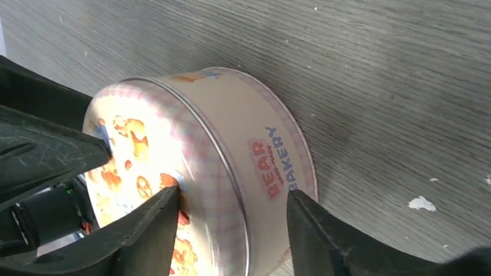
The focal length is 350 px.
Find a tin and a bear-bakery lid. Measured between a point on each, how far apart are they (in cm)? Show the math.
Tin: at (209, 132), depth ≈ 14.4 cm
Bear-bakery lid: at (163, 148), depth ≈ 14.7 cm
Difference in the image plane ≈ 2.1 cm
Depth difference = 14.7 - 14.4 = 0.3 cm
Total distance = √(difference in the image plane² + depth difference²) = √(2.1² + 0.3²) = 2.1 cm
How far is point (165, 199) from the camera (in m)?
0.13
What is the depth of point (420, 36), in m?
0.13
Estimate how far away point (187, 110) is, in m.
0.15
